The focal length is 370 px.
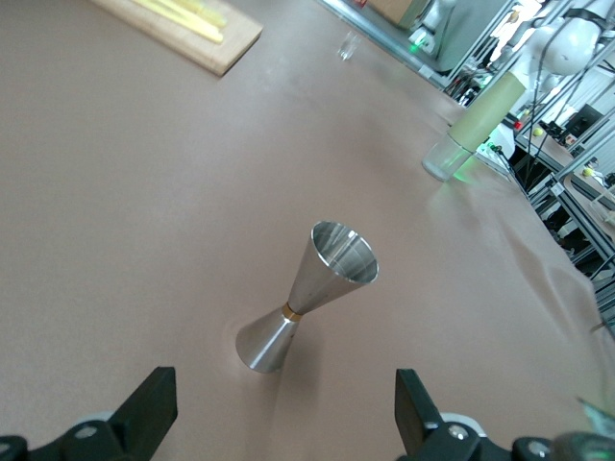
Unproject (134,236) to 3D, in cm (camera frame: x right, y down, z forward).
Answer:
(-13.8, 0.2, 29.0)

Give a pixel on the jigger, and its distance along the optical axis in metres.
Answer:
(306, 309), 0.240 metres

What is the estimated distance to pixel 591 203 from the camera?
188.8 cm

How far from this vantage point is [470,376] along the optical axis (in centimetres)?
39.5

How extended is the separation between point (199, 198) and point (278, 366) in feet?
0.587

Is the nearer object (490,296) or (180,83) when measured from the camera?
(180,83)

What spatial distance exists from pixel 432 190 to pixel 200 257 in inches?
21.66

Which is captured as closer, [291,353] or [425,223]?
[291,353]

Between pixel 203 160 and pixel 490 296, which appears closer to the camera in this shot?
pixel 203 160

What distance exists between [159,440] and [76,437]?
0.127 feet

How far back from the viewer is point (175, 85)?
483mm

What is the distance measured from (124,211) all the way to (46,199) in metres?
0.053

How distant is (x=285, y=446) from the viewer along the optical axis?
0.240 metres

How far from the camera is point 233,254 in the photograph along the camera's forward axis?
0.334 metres

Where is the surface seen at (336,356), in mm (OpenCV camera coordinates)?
(22, 104, 316)

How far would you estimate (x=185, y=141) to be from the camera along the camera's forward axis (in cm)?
41.2

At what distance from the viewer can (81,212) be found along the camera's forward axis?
279 mm

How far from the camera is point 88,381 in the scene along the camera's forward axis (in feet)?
0.680
